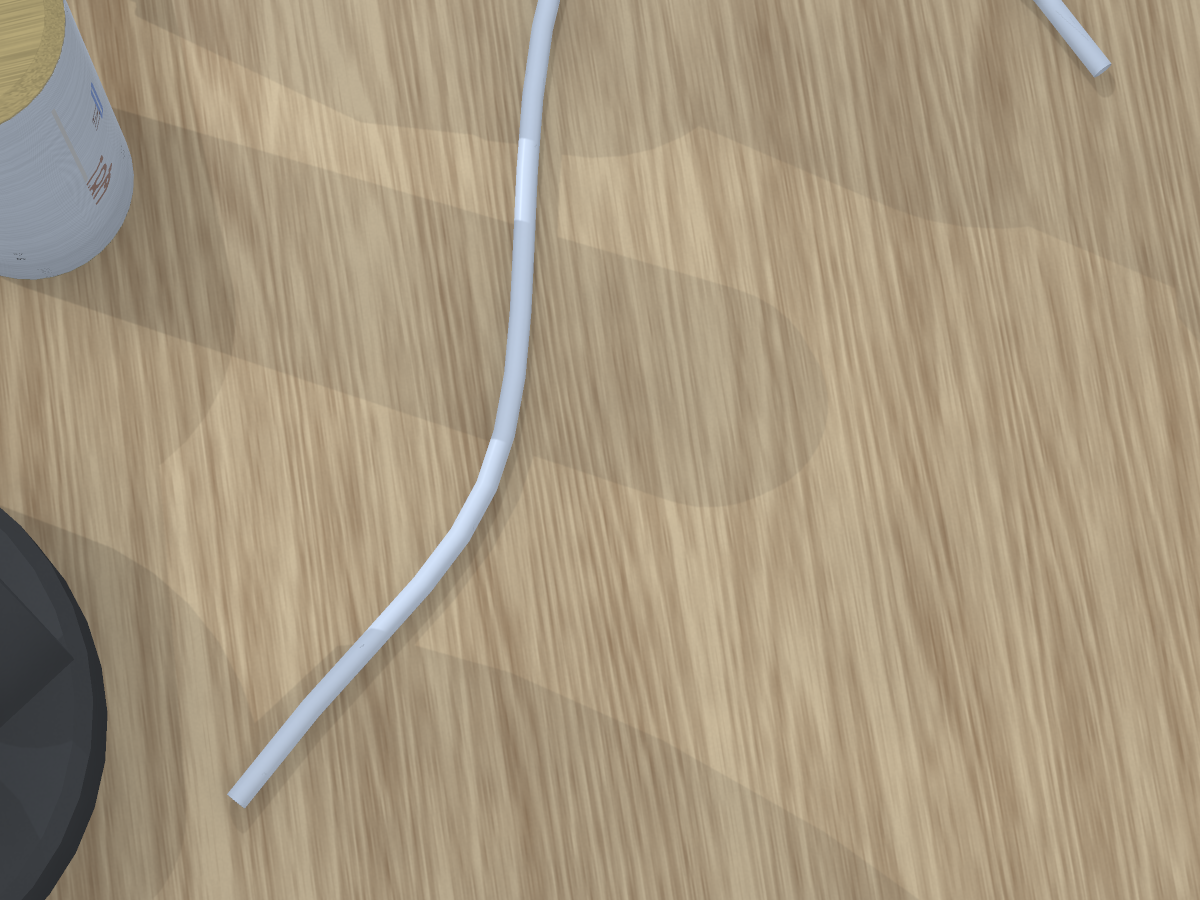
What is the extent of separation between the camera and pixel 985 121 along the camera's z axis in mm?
872

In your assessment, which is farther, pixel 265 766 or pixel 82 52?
pixel 265 766

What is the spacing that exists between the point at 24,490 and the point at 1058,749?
0.274 metres

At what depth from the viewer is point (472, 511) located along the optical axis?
843 millimetres

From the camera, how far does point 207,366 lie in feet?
2.806

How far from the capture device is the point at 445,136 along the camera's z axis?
86.9 centimetres

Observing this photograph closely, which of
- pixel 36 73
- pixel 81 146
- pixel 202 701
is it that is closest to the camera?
pixel 36 73

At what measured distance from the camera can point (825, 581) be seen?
2.777 ft

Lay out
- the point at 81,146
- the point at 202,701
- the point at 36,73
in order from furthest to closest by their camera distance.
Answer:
the point at 202,701, the point at 81,146, the point at 36,73

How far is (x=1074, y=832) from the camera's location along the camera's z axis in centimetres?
83.4

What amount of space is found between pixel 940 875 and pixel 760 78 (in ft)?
0.707

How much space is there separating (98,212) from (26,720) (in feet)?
0.428

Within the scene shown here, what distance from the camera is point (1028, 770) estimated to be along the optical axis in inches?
32.96

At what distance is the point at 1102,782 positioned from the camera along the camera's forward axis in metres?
0.837

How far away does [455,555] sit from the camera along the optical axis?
842mm

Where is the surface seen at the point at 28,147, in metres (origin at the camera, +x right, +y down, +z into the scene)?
(-0.132, -0.070, 0.756)

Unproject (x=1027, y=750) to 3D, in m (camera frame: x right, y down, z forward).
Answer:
(0.109, 0.077, 0.838)

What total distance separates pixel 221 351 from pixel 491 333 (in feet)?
0.232

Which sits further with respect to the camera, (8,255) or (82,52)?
(8,255)

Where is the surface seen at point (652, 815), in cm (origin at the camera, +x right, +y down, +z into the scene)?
(1.3, 9.3, 83.3)

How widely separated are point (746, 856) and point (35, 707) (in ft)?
0.598
